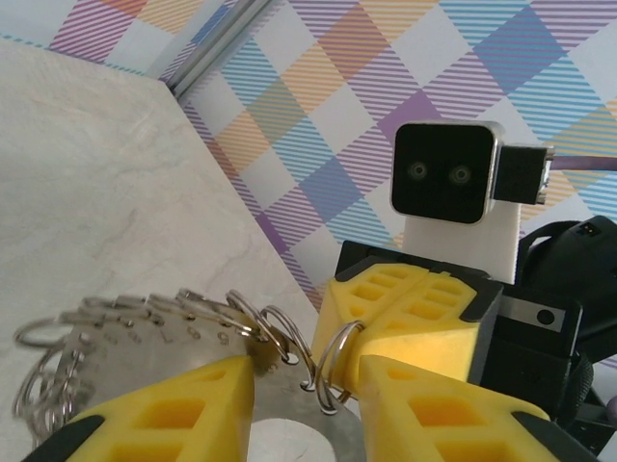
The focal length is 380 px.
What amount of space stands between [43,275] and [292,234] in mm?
453

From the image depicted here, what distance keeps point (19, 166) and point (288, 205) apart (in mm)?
433

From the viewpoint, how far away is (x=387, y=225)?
65.7 centimetres

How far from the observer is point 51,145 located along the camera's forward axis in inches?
15.66

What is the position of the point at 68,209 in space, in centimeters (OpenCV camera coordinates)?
(-23.1, -2.3, 37.1)

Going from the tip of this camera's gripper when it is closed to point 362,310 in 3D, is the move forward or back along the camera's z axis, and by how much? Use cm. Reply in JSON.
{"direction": "forward", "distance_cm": 2.0}

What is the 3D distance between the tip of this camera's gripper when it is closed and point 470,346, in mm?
47

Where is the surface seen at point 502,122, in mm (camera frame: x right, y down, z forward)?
(303, -166, 570)

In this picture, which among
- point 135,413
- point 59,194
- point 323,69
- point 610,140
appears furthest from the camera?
point 323,69

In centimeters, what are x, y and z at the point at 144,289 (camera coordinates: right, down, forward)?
(-16.4, 5.9, 39.0)

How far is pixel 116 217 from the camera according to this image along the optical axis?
414mm

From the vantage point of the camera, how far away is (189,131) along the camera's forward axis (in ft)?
2.134

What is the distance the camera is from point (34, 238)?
327mm

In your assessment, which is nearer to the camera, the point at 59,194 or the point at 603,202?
the point at 59,194

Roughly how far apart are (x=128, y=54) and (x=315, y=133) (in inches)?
12.90

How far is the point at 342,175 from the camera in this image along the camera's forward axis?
26.38 inches

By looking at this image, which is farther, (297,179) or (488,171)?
(297,179)

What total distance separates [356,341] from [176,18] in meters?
0.656

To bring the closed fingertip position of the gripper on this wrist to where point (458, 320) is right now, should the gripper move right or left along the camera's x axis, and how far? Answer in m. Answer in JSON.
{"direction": "right", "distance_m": 0.044}

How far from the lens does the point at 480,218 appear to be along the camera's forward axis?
15.8 cm

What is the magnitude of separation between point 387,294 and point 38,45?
0.580 m

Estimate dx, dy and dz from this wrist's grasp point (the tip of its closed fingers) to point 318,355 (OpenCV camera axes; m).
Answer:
(0.004, 0.001, 0.019)

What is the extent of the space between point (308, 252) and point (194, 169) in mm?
257

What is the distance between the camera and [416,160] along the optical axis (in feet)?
0.545

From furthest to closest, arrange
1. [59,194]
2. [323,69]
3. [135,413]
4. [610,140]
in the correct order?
1. [323,69]
2. [610,140]
3. [59,194]
4. [135,413]

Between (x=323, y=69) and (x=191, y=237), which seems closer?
(x=191, y=237)

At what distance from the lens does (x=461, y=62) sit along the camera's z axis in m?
0.575
